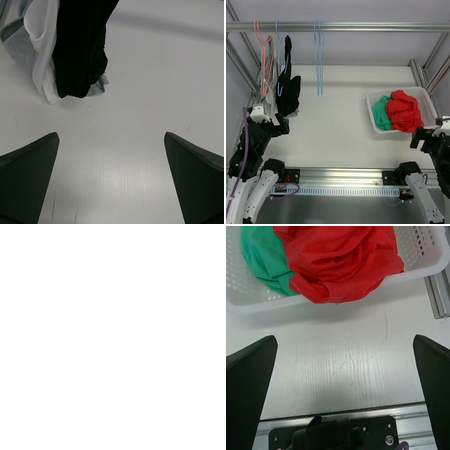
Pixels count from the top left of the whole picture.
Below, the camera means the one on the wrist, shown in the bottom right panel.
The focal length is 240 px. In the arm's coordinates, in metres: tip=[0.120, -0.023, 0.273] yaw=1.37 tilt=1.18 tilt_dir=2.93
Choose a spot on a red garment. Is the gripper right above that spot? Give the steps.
Red garment: pixel (336, 229)
Where the gripper would land: (340, 368)
Offset right in the picture ≈ -0.008 m
Offset up in the picture ≈ 0.168 m
Picture right, in the arm's axes = (cos(yaw), sin(yaw)) = (cos(1.37), sin(1.37)) = (0.199, 0.980)
Picture up, in the arm's axes = (-sin(yaw), cos(yaw)) = (-0.980, 0.199)
Move = offset right × picture right + offset up × picture up = -0.008 × (0.199, 0.980) + 0.168 × (-0.980, 0.199) = (-0.166, 0.026) m
Goal = tip + move = (0.120, -0.023) + (-0.166, 0.026) = (-0.046, 0.003) m
Distance to move = √((-0.166)² + 0.026²) = 0.168 m
Lined up (within 0.02 m)? 0.168 ≥ 0.02, so no
